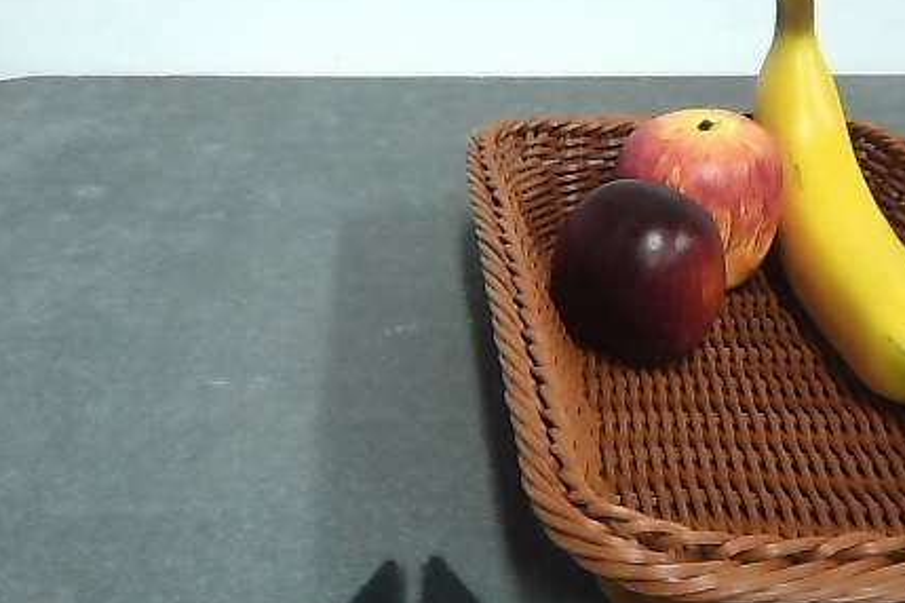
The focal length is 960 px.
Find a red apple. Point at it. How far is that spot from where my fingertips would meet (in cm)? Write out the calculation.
Where the fingertips would meet: at (422, 587), depth ≈ 12.3 cm
Red apple: at (705, 176), depth ≈ 36.7 cm
Forward = object depth − fingertip depth = 36.7 − 12.3 = 24.4 cm
Right of the fingertips ≈ 11.0 cm
Down from the fingertips ≈ -9.9 cm
Total distance = √(forward² + right² + down²) = √(24.4² + 11.0² + (-9.9)²) = 28.5 cm
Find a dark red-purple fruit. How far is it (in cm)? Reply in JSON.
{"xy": [636, 268], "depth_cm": 33.2}
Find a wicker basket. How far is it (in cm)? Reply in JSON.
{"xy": [716, 549], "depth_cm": 20.8}
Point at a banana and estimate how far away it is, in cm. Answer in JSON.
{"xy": [842, 220], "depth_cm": 37.1}
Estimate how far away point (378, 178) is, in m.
0.541
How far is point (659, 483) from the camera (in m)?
0.305
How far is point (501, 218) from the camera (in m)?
0.354
